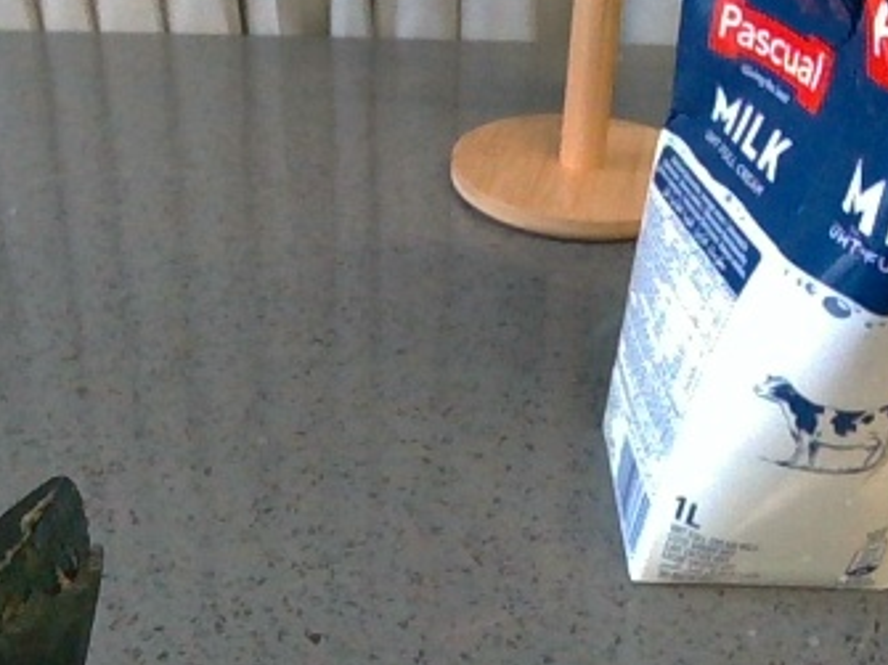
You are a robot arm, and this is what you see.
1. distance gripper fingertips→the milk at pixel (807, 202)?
15.7 cm
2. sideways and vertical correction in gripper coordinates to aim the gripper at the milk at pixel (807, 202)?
right 7.7 cm, then down 3.4 cm
